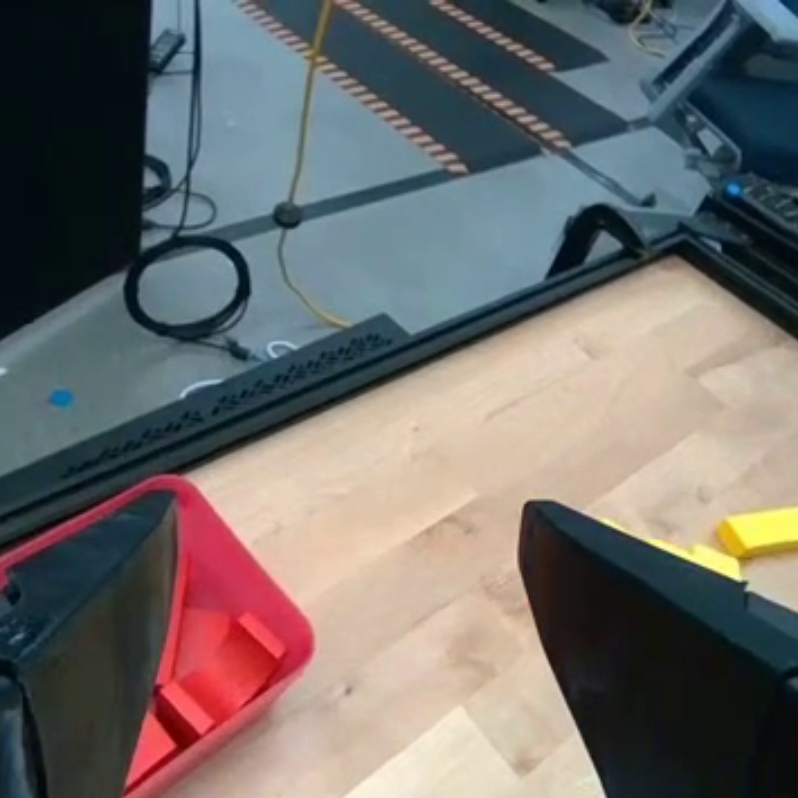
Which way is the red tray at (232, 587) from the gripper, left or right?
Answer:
Left, as far as I can tell.
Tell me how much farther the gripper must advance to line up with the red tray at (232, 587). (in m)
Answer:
0.223 meters forward.
